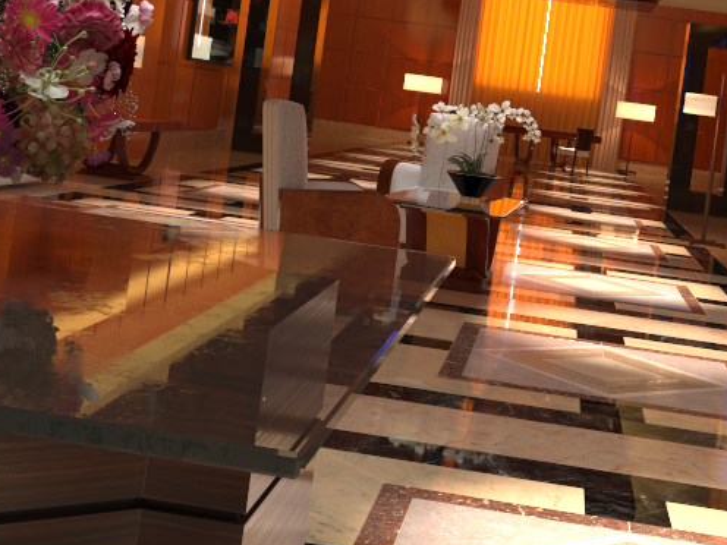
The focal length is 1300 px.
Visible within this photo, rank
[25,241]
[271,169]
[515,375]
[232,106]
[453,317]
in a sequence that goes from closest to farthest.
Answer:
[25,241] < [515,375] < [271,169] < [453,317] < [232,106]

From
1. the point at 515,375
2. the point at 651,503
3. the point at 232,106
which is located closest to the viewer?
the point at 651,503

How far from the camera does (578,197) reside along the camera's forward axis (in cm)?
1728

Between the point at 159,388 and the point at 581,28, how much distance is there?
90.7 feet

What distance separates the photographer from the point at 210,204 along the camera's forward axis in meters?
10.4

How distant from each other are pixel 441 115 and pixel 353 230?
210 cm

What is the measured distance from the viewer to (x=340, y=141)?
25.0m

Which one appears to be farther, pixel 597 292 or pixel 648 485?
pixel 597 292

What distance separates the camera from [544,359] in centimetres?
571

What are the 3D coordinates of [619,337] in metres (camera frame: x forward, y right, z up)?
(6.52, 1.28, -0.33)

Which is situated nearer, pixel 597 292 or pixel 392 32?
pixel 597 292

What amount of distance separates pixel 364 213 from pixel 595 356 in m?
1.24

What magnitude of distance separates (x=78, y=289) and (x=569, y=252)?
8.59 m

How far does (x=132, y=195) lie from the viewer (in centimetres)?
1032

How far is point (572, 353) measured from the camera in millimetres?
5929

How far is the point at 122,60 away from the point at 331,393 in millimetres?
805

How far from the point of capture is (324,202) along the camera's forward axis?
5895 millimetres

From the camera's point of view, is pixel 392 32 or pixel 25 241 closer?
pixel 25 241

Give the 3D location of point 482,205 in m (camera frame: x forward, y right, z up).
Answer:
(7.42, 0.68, 0.38)

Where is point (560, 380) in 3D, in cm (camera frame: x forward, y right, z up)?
(532, 80, -43)

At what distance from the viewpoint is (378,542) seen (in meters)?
3.20

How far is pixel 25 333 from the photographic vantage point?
1.51m

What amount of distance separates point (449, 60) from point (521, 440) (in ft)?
81.8
